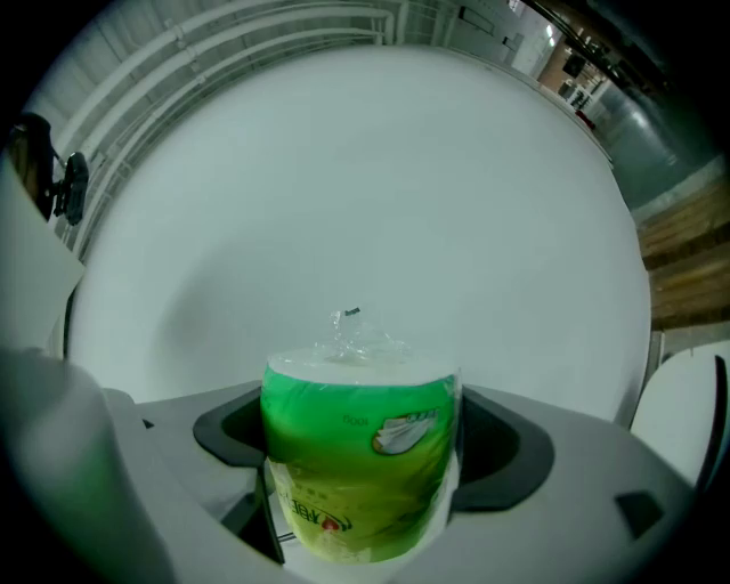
How far is it from the spot at x=278, y=308 over to the spot at x=288, y=300?
[a] 5.0cm [b] 2.7cm [c] 9.5cm [d] 1.4cm
Answer:
d
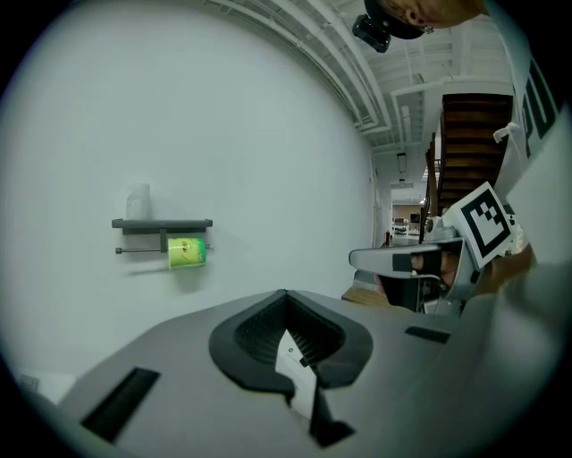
How far is it from the green roll at x=185, y=251 over to the spot at x=343, y=213?
[a] 282.5cm [b] 130.1cm
Answer:
b
